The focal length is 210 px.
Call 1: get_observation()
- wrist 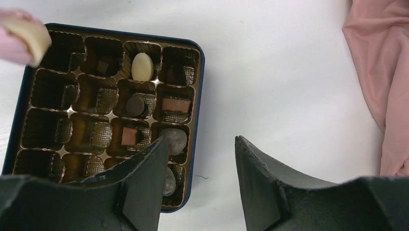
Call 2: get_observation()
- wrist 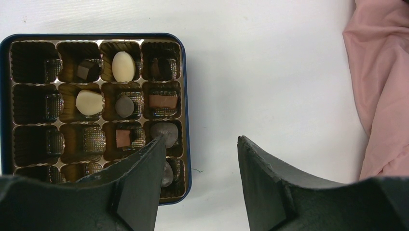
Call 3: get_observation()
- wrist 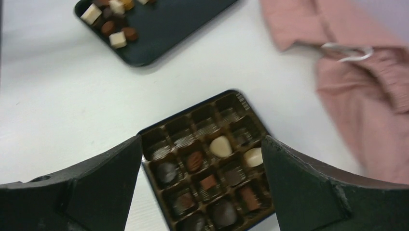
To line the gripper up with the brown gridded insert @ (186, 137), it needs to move 1 inch to the left.
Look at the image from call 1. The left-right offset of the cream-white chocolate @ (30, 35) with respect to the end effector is 4 inches to the left.
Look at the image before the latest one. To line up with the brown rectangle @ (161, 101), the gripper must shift left.
